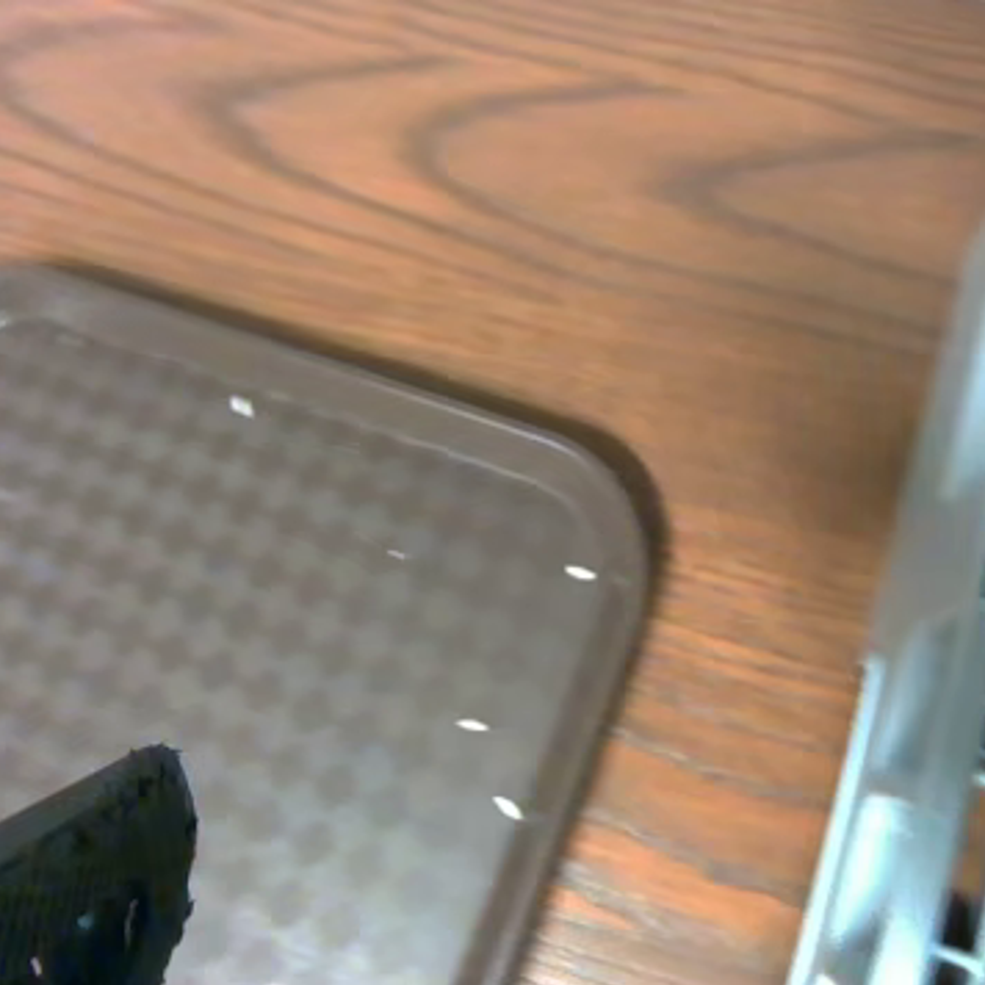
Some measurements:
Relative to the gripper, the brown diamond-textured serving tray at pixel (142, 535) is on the left.
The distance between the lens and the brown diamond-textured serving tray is 12.0 inches.
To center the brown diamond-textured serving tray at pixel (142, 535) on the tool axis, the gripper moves 6.4 inches left and 2.7 inches down.
